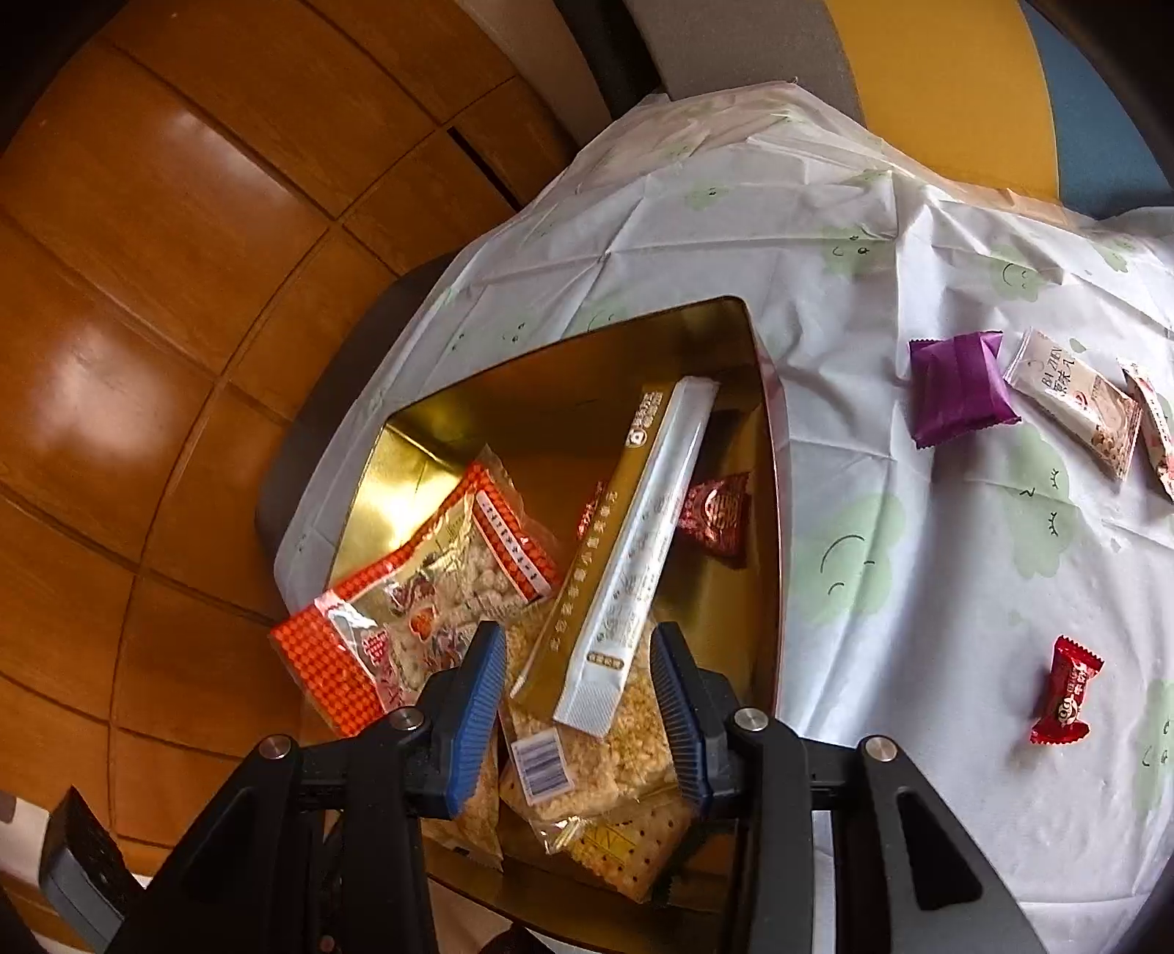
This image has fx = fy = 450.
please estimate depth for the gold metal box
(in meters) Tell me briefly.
Estimated at 0.296 metres.
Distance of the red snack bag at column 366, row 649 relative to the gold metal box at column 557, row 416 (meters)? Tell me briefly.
It comes to 0.205 metres.
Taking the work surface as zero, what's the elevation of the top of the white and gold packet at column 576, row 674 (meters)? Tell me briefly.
It reaches 0.045 metres.
